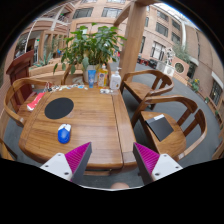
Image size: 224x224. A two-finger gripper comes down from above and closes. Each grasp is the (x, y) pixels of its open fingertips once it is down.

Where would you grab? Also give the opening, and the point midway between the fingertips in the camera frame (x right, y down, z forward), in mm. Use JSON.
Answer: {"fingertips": [[56, 136], [72, 136]], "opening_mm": 84, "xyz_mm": [-219, 116, 347]}

